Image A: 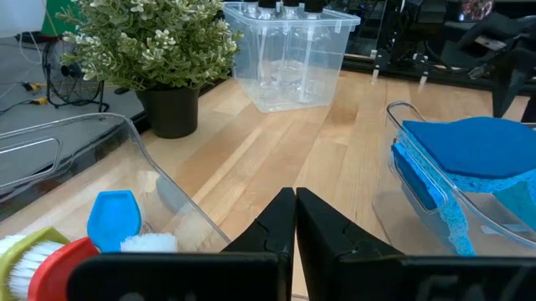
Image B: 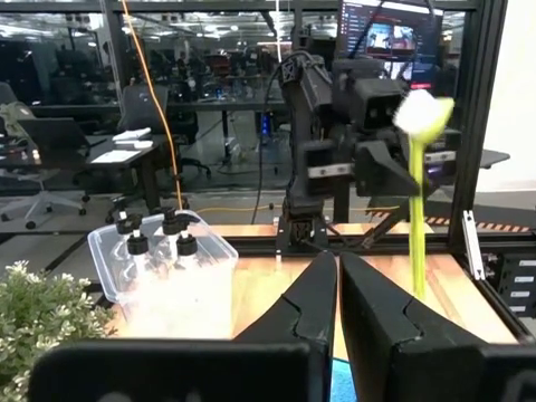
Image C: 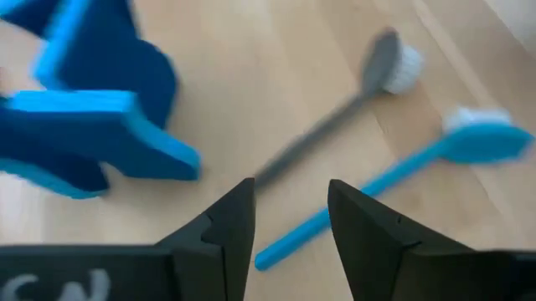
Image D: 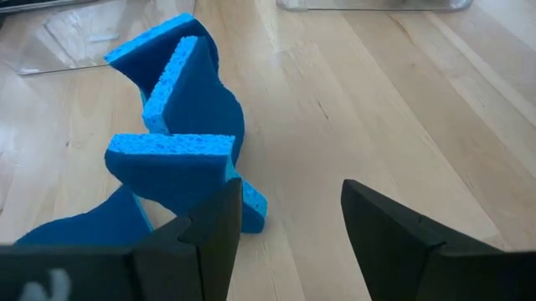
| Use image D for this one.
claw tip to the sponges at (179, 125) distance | 8.3 cm |
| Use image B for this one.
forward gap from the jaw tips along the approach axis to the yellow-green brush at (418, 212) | 21.4 cm |
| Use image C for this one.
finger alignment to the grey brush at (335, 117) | 4.4 cm right; 0.3 cm up |
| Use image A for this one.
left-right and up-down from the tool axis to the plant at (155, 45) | 12.7 cm left; 6.5 cm up |
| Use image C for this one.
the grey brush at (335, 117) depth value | 21.7 cm |
